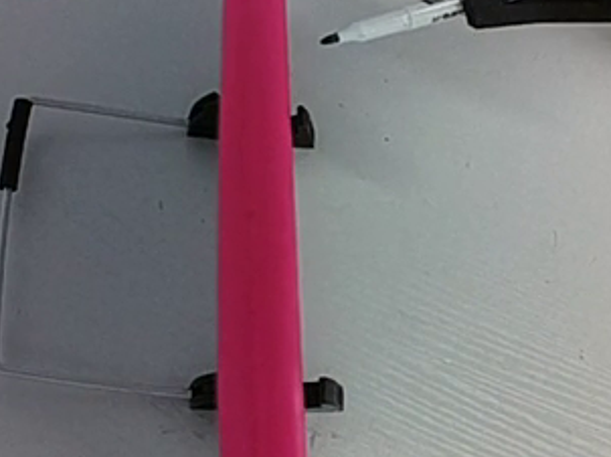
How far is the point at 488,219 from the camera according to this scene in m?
0.42

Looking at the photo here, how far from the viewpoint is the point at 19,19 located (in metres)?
0.40

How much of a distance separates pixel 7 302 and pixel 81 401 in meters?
0.06

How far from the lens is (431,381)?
0.36 m

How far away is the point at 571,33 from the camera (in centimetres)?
52.7

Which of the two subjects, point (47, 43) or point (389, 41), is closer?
point (47, 43)

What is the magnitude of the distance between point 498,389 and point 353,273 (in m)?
0.10

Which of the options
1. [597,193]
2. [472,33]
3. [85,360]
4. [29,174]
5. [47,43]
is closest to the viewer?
[85,360]

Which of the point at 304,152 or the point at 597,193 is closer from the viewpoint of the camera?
the point at 304,152

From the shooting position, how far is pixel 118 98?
39.1cm

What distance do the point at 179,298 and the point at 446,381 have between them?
0.15 meters

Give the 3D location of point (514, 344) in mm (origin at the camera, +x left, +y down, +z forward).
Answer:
(-121, 69, 385)

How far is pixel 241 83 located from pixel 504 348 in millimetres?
353

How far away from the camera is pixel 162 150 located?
0.38 m

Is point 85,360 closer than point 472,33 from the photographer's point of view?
Yes

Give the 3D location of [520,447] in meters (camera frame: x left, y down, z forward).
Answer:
(-0.119, 0.123, 0.357)

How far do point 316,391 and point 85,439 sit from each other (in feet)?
0.37

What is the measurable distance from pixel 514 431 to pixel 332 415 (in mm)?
105

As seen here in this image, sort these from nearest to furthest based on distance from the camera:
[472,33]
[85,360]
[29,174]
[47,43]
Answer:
[85,360], [29,174], [47,43], [472,33]

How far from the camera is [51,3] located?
1.344 feet

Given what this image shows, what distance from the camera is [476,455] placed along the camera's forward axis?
13.74 inches

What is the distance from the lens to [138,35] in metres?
0.41

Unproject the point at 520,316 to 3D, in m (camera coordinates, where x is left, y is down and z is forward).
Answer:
(-0.127, 0.053, 0.394)
